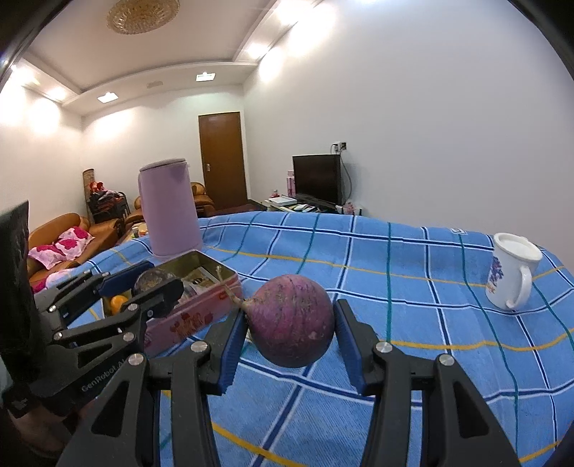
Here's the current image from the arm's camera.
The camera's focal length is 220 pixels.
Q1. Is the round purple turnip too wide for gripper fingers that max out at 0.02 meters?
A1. yep

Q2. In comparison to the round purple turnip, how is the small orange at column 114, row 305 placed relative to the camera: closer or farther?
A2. farther

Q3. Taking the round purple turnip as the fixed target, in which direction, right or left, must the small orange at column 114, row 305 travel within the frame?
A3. right

